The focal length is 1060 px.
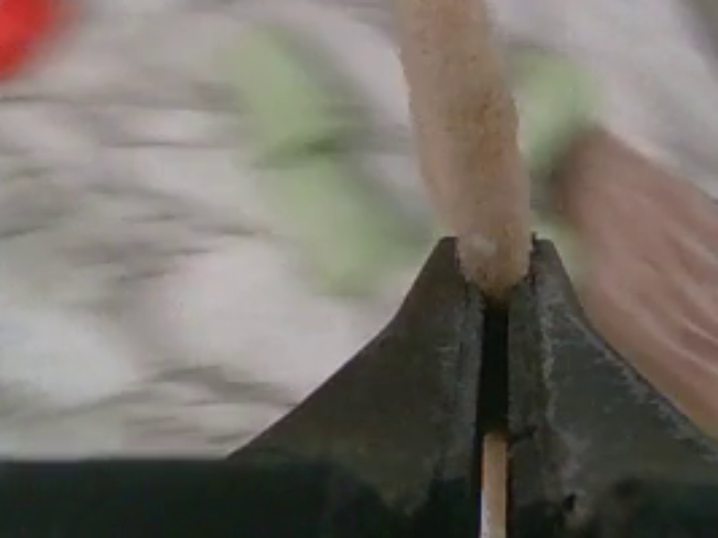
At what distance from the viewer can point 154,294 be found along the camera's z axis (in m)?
0.336

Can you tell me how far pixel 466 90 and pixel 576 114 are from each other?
268mm

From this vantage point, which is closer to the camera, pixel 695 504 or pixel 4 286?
pixel 695 504

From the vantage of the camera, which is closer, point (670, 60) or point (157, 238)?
point (157, 238)

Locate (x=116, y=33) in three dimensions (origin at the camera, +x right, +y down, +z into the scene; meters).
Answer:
(-0.078, -0.077, 0.350)

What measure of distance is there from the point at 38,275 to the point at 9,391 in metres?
0.033

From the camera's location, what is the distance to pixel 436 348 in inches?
4.03

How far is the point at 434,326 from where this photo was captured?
0.108 m

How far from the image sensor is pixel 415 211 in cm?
37.8

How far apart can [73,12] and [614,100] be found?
0.702 feet

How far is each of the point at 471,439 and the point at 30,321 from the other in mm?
256

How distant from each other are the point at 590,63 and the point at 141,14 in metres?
0.183

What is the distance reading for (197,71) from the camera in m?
0.358

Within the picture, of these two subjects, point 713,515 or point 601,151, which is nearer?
point 713,515

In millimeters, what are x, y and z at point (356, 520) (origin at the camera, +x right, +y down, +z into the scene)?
(0, 10, 43)

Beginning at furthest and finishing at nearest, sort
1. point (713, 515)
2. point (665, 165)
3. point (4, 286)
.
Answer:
point (665, 165)
point (4, 286)
point (713, 515)

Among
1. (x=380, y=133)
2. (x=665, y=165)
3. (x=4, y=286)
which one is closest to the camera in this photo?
(x=4, y=286)

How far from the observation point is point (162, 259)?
0.339 meters

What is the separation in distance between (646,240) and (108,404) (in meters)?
0.196

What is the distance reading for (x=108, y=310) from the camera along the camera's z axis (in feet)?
1.080

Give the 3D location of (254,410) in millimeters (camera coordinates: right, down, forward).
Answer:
(-31, 42, 339)

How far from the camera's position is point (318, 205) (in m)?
0.364

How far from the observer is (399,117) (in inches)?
15.15
